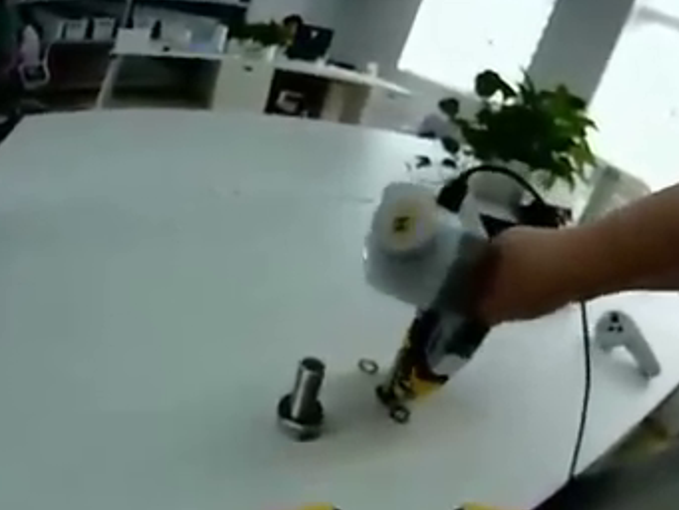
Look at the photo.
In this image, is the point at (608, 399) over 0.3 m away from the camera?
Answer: Yes
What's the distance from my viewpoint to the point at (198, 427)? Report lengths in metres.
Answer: 0.292 m
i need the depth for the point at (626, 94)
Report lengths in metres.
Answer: 2.238 m
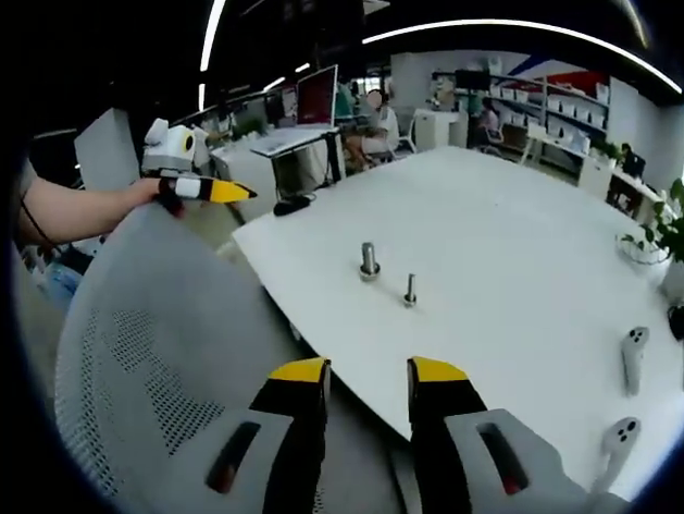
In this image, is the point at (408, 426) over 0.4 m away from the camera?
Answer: No
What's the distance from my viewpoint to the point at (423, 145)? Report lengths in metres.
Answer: 3.214 m
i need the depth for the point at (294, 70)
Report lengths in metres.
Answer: 4.087 m
